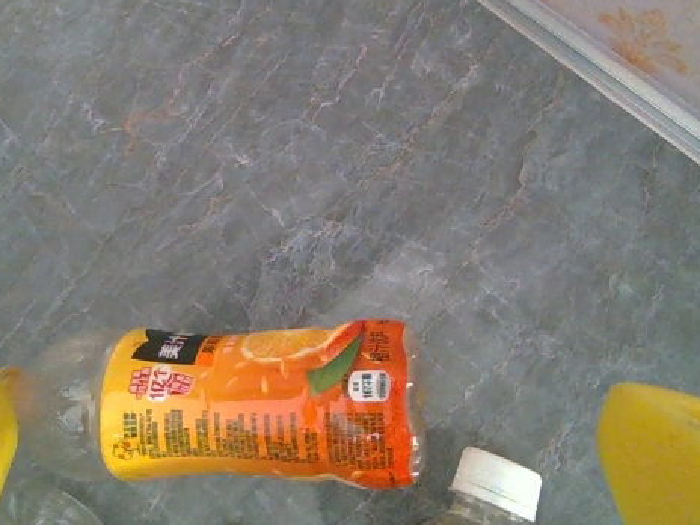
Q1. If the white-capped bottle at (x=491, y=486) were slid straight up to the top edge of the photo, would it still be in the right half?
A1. yes

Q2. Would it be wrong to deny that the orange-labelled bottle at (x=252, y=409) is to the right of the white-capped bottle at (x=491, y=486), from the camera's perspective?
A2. no

